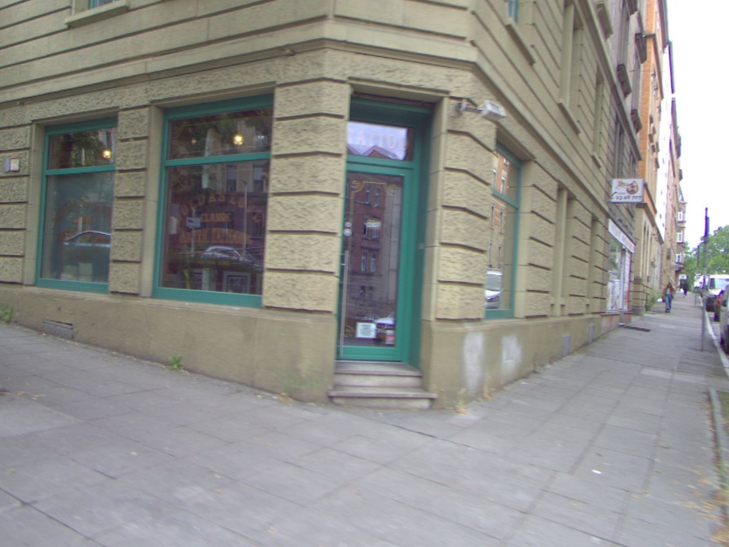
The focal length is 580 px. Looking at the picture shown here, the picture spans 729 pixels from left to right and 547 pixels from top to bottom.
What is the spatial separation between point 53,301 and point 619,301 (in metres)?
17.6

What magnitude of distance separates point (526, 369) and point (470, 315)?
2.56m

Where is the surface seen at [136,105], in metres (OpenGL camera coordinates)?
(-2.83, 2.01, -7.08)

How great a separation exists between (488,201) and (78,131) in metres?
5.64

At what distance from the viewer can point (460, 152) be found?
6.09 metres

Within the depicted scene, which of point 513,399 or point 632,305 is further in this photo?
point 632,305

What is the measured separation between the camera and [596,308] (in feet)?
48.7

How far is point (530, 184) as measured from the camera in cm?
871

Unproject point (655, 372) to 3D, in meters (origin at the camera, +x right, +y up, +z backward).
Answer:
(5.28, -1.73, -10.67)

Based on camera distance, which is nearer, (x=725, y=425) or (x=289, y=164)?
(x=289, y=164)

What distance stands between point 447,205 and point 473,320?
1374mm

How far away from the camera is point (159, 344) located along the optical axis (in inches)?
262

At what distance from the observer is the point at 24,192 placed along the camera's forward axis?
8196 millimetres

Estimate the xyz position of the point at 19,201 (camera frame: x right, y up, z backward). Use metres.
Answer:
(-5.06, 1.02, -8.26)

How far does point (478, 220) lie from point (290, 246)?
84.4 inches

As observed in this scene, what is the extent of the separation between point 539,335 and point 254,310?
4.89 metres

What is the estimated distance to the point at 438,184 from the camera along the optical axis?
241 inches

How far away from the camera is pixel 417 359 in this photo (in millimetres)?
6478

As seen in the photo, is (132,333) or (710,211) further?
(710,211)

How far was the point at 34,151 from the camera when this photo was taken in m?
8.23

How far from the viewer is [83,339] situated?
24.0ft

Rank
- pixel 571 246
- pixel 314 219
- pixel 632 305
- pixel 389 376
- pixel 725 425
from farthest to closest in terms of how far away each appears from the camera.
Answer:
pixel 632 305 > pixel 571 246 > pixel 725 425 > pixel 389 376 > pixel 314 219

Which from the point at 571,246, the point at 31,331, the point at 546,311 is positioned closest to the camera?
the point at 31,331
